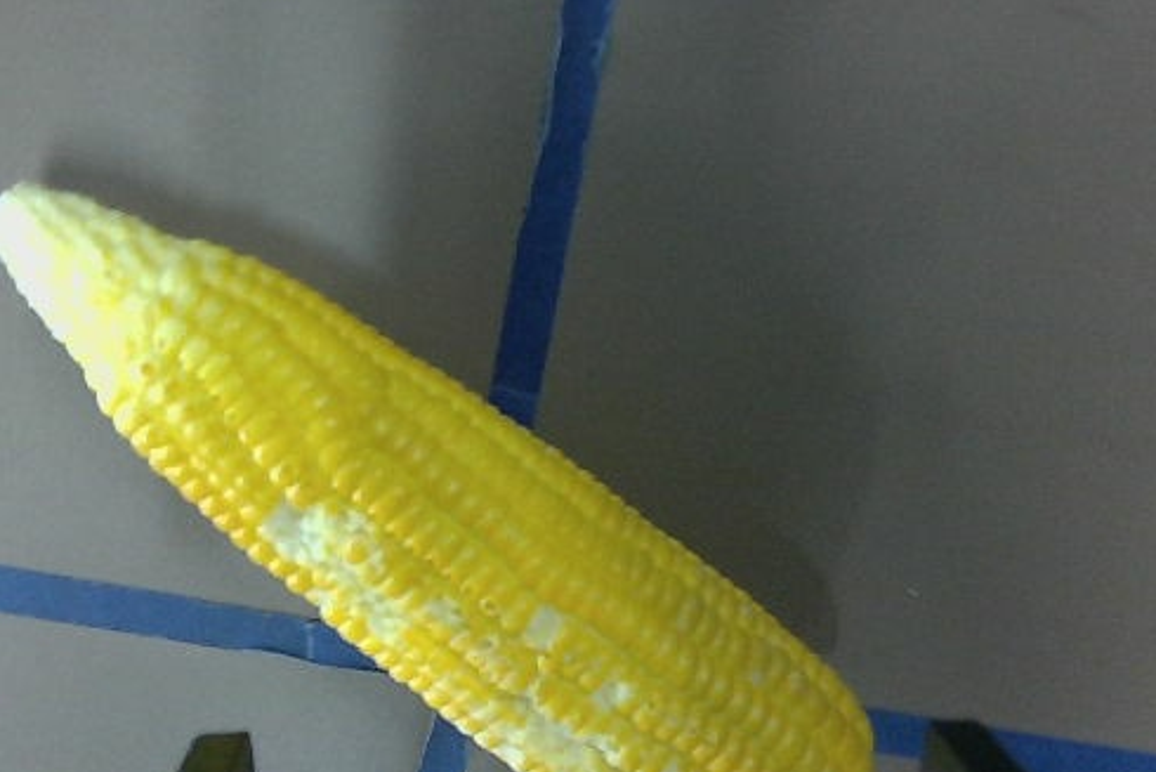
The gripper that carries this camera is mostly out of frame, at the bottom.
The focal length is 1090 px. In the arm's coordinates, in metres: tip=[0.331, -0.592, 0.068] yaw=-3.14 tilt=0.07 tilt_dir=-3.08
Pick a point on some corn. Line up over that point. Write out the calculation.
Corn: pixel (560, 626)
Going straight down, the gripper lands at: (561, 691)
Error right in the image ≈ 0.000 m
Error up in the image ≈ 0.011 m
Image right, in the arm's axes = (cos(yaw), sin(yaw)) = (cos(-3.14), sin(-3.14)) = (-1.000, -0.002)
Image up, in the arm's axes = (-sin(yaw), cos(yaw)) = (0.002, -1.000)
Move = error right × image right + error up × image up = 0.000 × (-1.000, -0.002) + 0.011 × (0.002, -1.000) = (0.000, -0.011) m
New position = tip + move = (0.331, -0.592) + (0.000, -0.011) = (0.331, -0.603) m
Distance to move = √(0.000² + (-0.011)²) = 0.011 m
Already lined up (within 0.02 m)? 0.011 < 0.02, so yes
